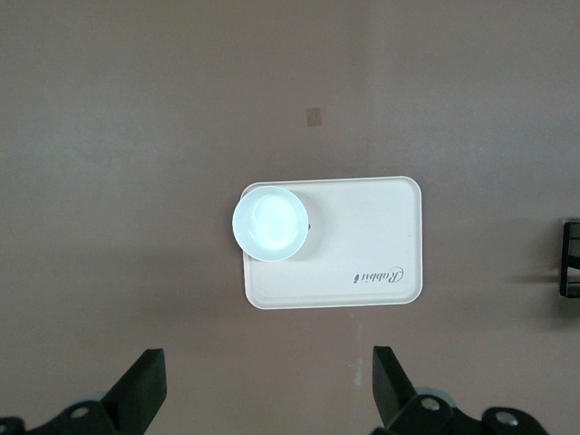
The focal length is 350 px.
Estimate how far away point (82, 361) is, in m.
0.628
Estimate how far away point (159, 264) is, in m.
0.613
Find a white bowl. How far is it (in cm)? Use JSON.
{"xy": [270, 217], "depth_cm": 58.3}
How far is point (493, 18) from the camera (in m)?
0.567
